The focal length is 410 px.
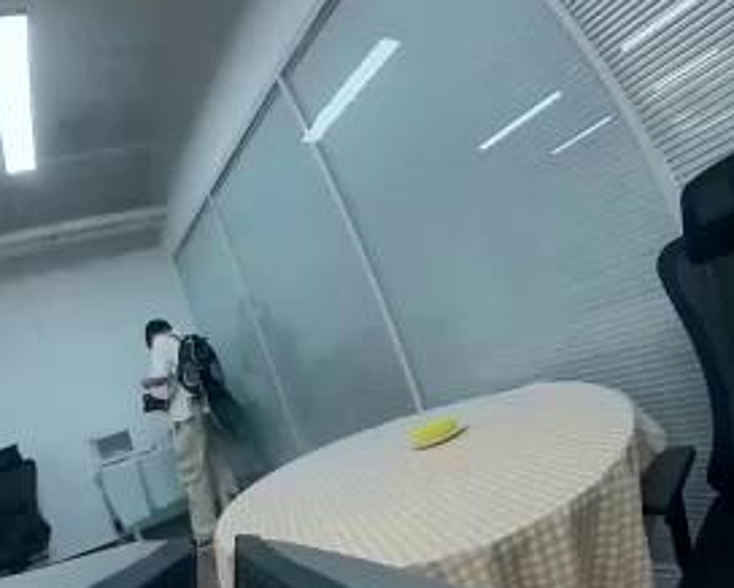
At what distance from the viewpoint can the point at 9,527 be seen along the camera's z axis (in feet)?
5.750

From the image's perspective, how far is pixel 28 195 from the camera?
2669mm

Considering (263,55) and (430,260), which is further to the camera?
(263,55)

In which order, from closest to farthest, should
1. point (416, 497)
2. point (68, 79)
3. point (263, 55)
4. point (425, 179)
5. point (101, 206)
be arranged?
point (416, 497) < point (425, 179) < point (263, 55) < point (68, 79) < point (101, 206)

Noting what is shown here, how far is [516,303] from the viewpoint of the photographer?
1391 millimetres

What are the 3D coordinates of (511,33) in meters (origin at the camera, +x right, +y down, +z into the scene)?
(0.469, -0.763, 1.189)

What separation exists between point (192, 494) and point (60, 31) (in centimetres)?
337.6

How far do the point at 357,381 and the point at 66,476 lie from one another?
2.480 meters

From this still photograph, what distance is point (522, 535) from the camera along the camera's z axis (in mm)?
511

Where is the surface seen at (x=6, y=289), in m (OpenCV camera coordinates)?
(-2.985, -0.116, 2.560)

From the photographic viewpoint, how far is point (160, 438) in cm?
287.8

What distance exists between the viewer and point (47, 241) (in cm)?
257.8

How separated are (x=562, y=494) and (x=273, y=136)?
200.7 cm

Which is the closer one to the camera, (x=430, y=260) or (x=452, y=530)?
(x=452, y=530)

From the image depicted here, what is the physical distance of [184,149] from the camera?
2.772 meters

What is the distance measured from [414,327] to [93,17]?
276.3 centimetres

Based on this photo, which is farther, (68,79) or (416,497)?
(68,79)

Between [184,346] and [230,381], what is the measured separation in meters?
0.642

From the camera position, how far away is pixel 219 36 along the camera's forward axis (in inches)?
84.28

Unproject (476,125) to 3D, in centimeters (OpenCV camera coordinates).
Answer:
(36.8, -53.6, 135.4)

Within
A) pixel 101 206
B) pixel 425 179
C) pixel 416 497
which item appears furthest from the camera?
pixel 101 206

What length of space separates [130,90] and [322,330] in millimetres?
2499

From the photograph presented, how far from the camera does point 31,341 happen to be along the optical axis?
256.7 centimetres
